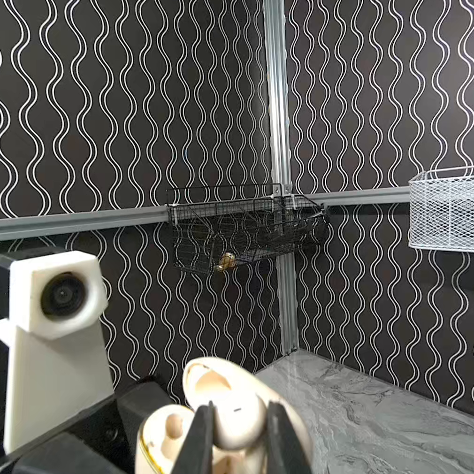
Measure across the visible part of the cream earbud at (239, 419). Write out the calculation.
Actual size ~ 1.4 cm
Edge pixels: (214, 421), (265, 418)
Size in pixels = sqrt((265 - 214)**2 + (421 - 418)**2) = 51 px
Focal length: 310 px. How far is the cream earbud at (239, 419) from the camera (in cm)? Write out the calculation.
Depth = focal length * actual size / size in pixels = 310 * 1.4 / 51 = 8.5 cm
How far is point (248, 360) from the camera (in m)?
0.852
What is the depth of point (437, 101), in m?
0.599
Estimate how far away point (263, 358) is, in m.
0.890
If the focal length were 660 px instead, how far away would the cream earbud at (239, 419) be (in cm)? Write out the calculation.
Depth = focal length * actual size / size in pixels = 660 * 1.4 / 51 = 18.1 cm
